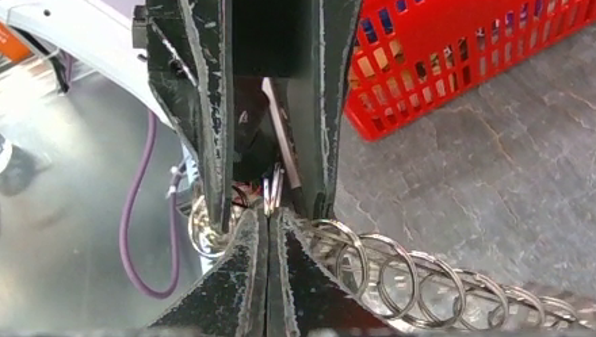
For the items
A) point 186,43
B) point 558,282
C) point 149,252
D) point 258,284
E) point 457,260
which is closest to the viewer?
point 258,284

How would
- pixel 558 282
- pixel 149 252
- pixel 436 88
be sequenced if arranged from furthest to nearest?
pixel 149 252 > pixel 436 88 > pixel 558 282

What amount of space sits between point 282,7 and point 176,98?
0.155 ft

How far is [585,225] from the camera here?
1.749 ft

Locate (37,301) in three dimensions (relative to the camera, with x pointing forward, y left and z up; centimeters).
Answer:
(68.4, 31.0, -15.8)

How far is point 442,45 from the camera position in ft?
1.730

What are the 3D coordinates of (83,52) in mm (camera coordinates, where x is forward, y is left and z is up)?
(495, 186, 101)

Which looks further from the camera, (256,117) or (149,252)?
(149,252)

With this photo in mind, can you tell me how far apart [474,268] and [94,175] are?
1.568ft

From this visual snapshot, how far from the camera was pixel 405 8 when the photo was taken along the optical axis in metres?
0.462

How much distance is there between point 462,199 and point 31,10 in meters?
0.427

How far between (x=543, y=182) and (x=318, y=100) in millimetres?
461

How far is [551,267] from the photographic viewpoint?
1.726 ft

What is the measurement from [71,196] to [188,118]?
609 millimetres

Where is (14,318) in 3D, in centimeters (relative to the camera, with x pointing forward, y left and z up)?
(68.5, 33.8, -17.9)

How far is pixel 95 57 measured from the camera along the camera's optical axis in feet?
1.636

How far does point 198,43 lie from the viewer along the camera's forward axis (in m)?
0.159

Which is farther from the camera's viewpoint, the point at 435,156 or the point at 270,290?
the point at 435,156

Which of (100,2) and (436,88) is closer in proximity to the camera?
(100,2)

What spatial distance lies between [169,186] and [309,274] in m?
0.614

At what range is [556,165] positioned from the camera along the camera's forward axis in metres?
0.566

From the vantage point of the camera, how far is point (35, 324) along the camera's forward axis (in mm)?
670

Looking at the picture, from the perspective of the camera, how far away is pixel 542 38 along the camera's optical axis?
1.960 feet
